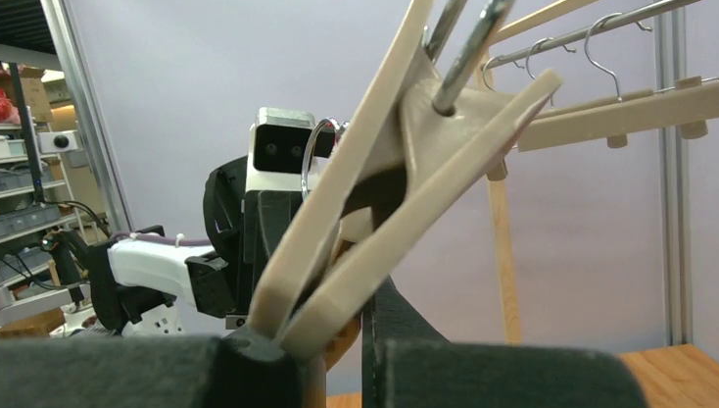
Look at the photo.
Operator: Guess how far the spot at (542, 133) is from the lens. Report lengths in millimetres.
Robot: 408 millimetres
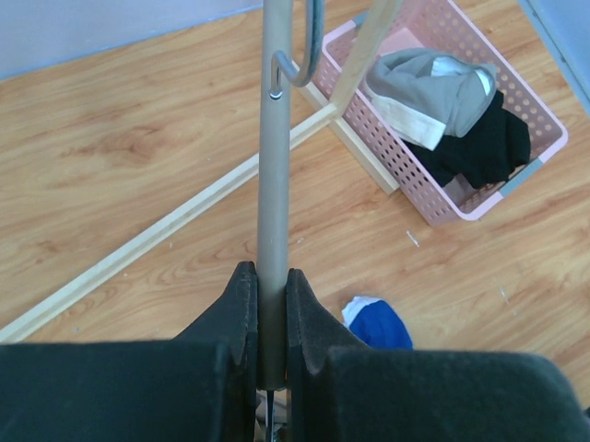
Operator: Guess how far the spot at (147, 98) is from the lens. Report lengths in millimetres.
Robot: 536 millimetres
